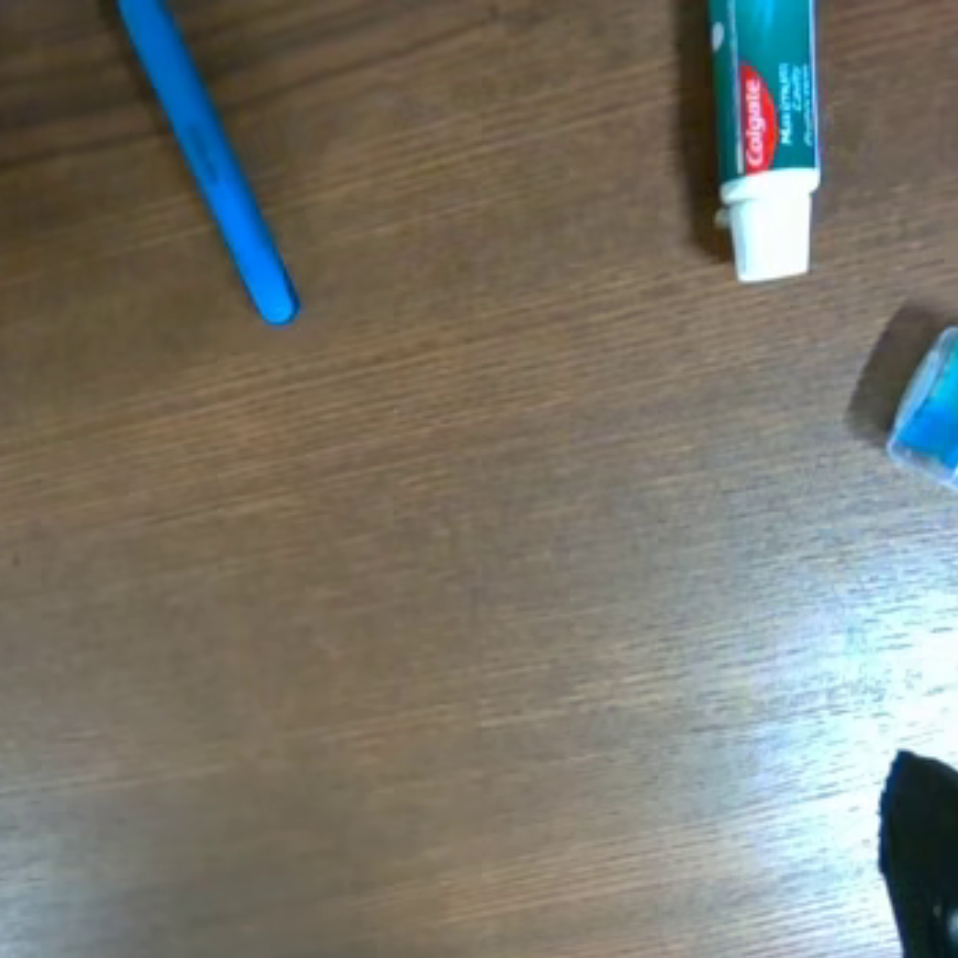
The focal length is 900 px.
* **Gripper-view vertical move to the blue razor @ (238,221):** up
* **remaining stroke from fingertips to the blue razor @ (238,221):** 6.5 inches
